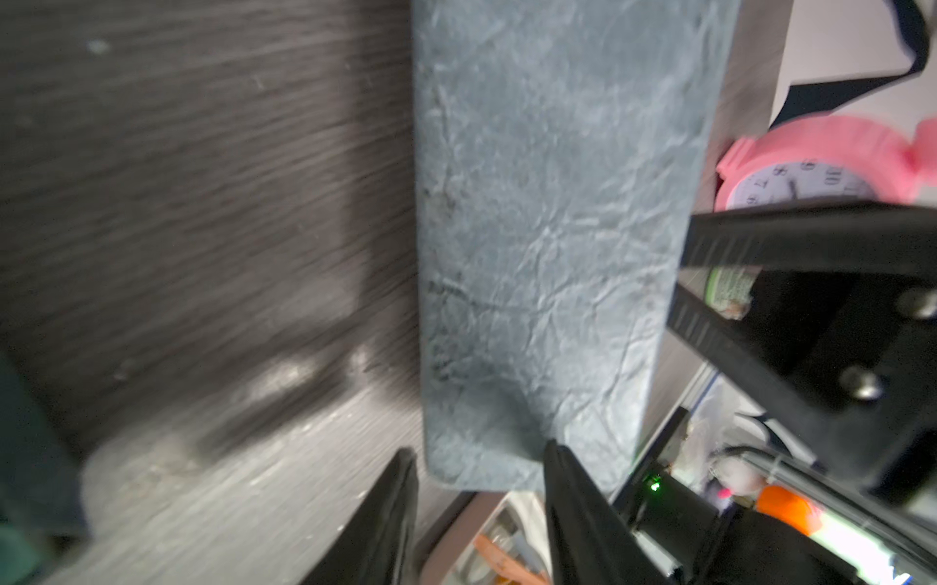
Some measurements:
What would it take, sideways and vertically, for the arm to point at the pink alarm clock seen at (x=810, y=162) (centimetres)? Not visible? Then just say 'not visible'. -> right 23.2 cm, up 5.5 cm
